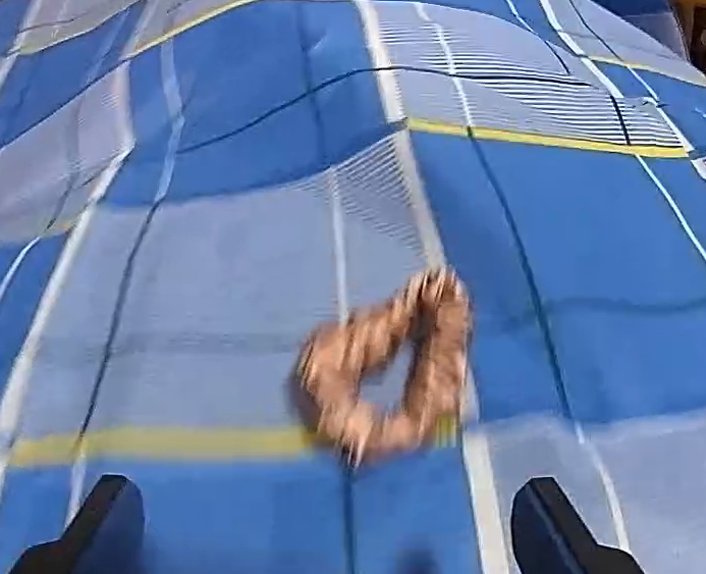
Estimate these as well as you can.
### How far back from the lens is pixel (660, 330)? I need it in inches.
Roughly 8.8 inches.

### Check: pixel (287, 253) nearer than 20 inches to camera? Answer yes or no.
Yes.

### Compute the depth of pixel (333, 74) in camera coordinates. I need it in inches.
Roughly 12.8 inches.

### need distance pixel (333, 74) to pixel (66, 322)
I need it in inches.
Roughly 7.4 inches.

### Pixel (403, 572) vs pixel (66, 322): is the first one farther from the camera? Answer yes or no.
No.

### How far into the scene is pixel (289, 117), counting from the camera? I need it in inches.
Roughly 13.0 inches.

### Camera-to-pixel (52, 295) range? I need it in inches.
Roughly 10.3 inches.

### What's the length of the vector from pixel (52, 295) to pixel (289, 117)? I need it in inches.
Roughly 6.1 inches.

